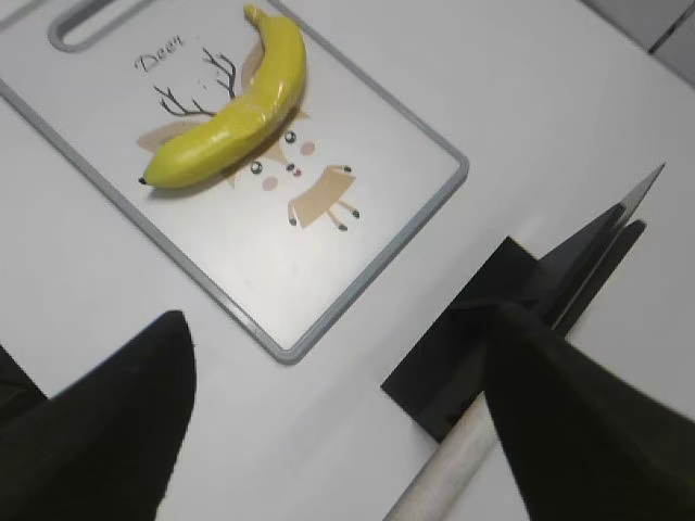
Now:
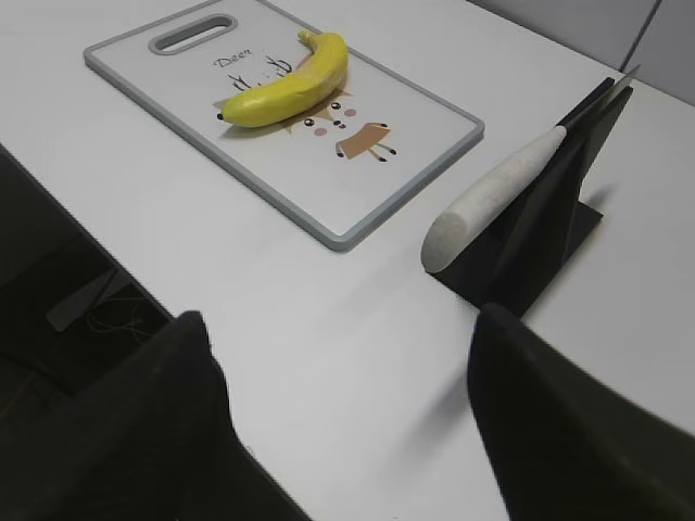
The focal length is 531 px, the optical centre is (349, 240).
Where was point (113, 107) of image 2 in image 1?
[13, 147]
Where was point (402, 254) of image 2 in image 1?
[358, 363]
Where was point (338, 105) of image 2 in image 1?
[293, 137]
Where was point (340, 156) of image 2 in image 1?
[292, 224]
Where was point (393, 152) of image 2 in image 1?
[356, 215]
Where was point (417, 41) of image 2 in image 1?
[400, 9]
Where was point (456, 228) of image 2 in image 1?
out of view
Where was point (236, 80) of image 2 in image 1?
[164, 96]
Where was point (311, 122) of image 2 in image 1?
[259, 167]
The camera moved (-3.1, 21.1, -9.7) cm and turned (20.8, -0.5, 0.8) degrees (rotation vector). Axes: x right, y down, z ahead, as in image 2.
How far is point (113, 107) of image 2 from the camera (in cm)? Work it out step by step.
Same point in image 1: (13, 147)
Lens distortion: small
Without the rotation = (13, 147) rotated by (-20.8, 0.5, -0.8) degrees = (18, 347)
Parallax in y = 347 - 107 = 240 px
Pixels from centre = 347 - 240 = 107 px
Depth = (focal length * move down - pixels from centre * move ahead) / parallax = (531 * 21.1 - 107 * (-9.7)) / 240 = (11204.1 - (-1037.9)) / 240 = 12242 / 240 = 51.0 cm
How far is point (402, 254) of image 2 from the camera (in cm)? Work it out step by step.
Same point in image 1: (358, 363)
Lens distortion: small
Without the rotation = (358, 363) rotated by (-20.8, 0.5, -0.8) degrees = (368, 596)
Parallax in y = 596 - 254 = 342 px
Pixels from centre = 596 - 240 = 356 px
Depth = (focal length * move down - pixels from centre * move ahead) / parallax = (531 * 21.1 - 356 * (-9.7)) / 342 = (11204.1 - (-3453.2)) / 342 = 14657.3 / 342 = 42.9 cm
